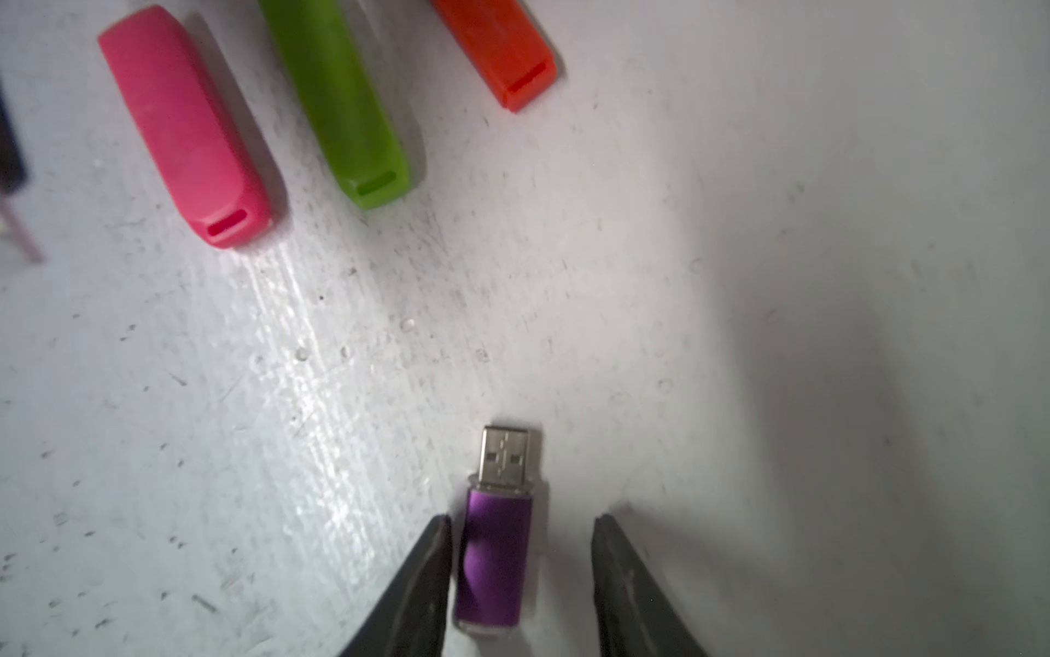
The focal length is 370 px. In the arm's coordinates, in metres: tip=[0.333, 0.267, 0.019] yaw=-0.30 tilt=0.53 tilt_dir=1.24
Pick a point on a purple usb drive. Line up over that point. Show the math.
Purple usb drive: pixel (494, 546)
Spot straight below the gripper: (523, 536)
Offset right in the image ≈ -0.007 m
Offset up in the image ≈ -0.001 m
Image right, in the arm's axes = (cos(yaw), sin(yaw)) = (cos(-0.30), sin(-0.30)) = (0.955, -0.296)
Image up, in the arm's axes = (-sin(yaw), cos(yaw)) = (0.296, 0.955)
Move = offset right × image right + offset up × image up = -0.007 × (0.955, -0.296) + (-0.001) × (0.296, 0.955) = (-0.007, 0.001) m
Target = tip + move = (0.333, 0.267) + (-0.007, 0.001) = (0.326, 0.268) m
Length of the move = √((-0.007)² + 0.001²) = 0.007 m
Lined up before moving (within 0.02 m)? 0.007 < 0.02, so yes
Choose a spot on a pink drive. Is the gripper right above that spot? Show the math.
Pink drive: pixel (184, 121)
Spot straight below the gripper: (523, 536)
Offset right in the image ≈ -0.085 m
Offset up in the image ≈ 0.095 m
Image right, in the arm's axes = (cos(yaw), sin(yaw)) = (cos(-0.30), sin(-0.30)) = (0.955, -0.296)
Image up, in the arm's axes = (-sin(yaw), cos(yaw)) = (0.296, 0.955)
Move = offset right × image right + offset up × image up = -0.085 × (0.955, -0.296) + 0.095 × (0.296, 0.955) = (-0.053, 0.116) m
Target = tip + move = (0.333, 0.267) + (-0.053, 0.116) = (0.280, 0.383) m
Length of the move = √((-0.053)² + 0.116²) = 0.128 m
Lined up (within 0.02 m)? 0.128 ≥ 0.02, so no
